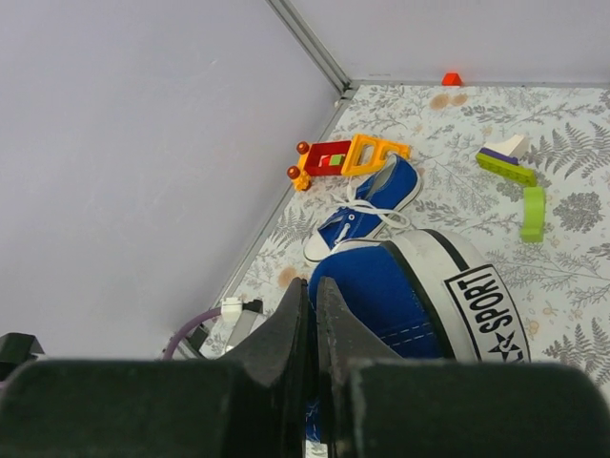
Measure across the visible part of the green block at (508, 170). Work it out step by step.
Real span: about 9.7 cm
Endpoints: (476, 160), (536, 180)
Span in pixels = sqrt((536 - 476)^2 + (180 - 160)^2) = 63 px
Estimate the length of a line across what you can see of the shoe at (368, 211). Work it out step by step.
Real span: about 24.7 cm
Endpoints: (305, 257), (419, 175)
Span in pixels = sqrt((419 - 305)^2 + (257 - 175)^2) = 140 px
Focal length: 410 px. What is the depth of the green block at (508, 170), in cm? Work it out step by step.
Distance from the camera = focal length * real span / span in pixels = 410 * 9.7 / 63 = 63.1 cm
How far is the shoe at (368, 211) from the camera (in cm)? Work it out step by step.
Distance from the camera = focal length * real span / span in pixels = 410 * 24.7 / 140 = 72.3 cm
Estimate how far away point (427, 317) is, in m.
0.140
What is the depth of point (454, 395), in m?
0.032
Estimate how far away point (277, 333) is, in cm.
9.1
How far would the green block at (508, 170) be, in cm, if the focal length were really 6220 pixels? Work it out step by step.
Distance from the camera = focal length * real span / span in pixels = 6220 * 9.7 / 63 = 957.7 cm
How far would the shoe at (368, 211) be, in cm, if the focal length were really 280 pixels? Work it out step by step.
Distance from the camera = focal length * real span / span in pixels = 280 * 24.7 / 140 = 49.4 cm
